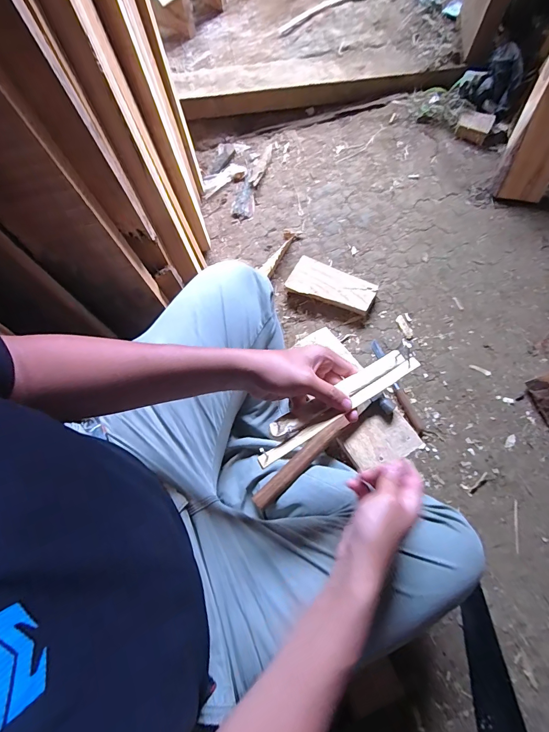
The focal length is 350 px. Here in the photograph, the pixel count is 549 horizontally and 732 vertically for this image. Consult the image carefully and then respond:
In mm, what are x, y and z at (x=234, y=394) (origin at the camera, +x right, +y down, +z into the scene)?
(-63, 44, 580)

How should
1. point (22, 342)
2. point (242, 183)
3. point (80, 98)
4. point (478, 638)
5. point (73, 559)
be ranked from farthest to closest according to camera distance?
point (242, 183) > point (478, 638) > point (80, 98) > point (22, 342) > point (73, 559)

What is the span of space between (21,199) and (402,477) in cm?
58.1

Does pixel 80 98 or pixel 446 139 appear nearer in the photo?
pixel 80 98

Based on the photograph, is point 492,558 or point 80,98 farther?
point 492,558

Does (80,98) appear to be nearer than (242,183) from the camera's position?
Yes

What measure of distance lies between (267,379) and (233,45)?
1223mm

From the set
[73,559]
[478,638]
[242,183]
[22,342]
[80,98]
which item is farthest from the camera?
[242,183]

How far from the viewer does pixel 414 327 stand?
2.620 ft

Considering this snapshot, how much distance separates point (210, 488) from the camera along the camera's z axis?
51.7 centimetres

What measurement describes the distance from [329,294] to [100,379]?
54.6cm

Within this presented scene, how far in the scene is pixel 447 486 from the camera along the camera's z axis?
0.69 meters

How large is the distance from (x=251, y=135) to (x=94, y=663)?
1141 millimetres

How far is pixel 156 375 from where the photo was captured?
383 millimetres

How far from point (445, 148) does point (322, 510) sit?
1.01m

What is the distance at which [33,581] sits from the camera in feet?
0.62

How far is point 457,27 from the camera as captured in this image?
938mm

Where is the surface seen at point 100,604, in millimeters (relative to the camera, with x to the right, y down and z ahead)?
(-103, 142, 224)

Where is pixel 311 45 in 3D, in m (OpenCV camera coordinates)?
(0.106, -0.915, 0.968)

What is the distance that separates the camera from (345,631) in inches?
12.10

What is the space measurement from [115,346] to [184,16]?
3.986ft

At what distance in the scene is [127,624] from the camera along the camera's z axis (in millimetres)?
239

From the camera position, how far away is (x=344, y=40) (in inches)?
37.70
